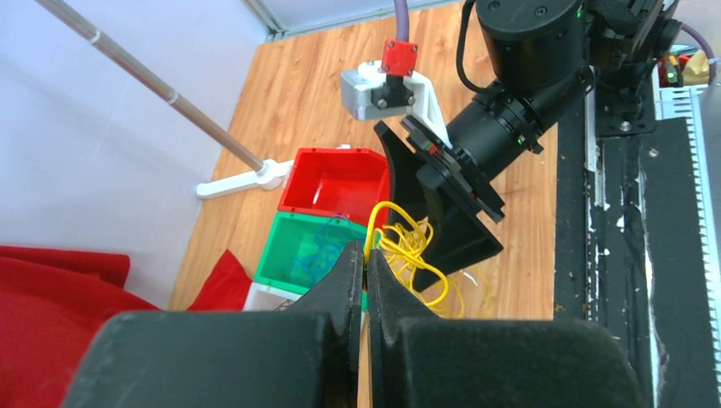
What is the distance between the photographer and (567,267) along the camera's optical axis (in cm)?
48.7

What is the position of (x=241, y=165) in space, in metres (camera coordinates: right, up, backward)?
(-0.279, 0.094, -0.811)

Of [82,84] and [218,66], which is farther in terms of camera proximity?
[218,66]

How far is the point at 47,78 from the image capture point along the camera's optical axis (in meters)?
0.56

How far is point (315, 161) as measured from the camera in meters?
0.65

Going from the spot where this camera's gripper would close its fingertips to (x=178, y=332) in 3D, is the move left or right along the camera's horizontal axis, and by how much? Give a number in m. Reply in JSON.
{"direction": "left", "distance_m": 0.016}

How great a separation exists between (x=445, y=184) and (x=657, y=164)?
412 mm

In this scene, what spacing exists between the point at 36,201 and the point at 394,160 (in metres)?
0.58

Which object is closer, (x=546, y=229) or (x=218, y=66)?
(x=546, y=229)

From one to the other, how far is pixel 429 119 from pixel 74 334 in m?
0.53

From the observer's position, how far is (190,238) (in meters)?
0.79

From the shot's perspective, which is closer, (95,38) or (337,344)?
(337,344)

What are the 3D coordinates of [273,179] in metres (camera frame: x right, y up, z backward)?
(-0.185, 0.055, -0.724)

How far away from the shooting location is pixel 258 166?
0.70m

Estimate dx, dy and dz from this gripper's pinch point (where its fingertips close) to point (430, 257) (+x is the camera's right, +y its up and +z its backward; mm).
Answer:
(50, -20, -133)

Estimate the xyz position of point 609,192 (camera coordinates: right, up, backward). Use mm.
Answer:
(326, 21, -490)

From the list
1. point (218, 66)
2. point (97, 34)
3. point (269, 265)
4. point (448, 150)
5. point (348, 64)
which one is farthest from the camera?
point (218, 66)

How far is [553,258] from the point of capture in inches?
19.26

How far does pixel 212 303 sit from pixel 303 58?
57.5 cm

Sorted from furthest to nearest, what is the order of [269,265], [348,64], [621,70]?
[348,64], [269,265], [621,70]

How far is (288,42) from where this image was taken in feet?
2.97

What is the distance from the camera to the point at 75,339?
0.46 m

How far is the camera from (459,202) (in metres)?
0.24

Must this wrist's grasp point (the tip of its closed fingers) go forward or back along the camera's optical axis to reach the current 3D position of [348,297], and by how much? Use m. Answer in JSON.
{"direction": "back", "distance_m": 0.058}

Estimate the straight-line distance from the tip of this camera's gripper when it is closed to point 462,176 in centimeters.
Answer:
12.5

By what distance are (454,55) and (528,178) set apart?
28.9cm

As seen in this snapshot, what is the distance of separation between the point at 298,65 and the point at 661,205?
74.3 centimetres
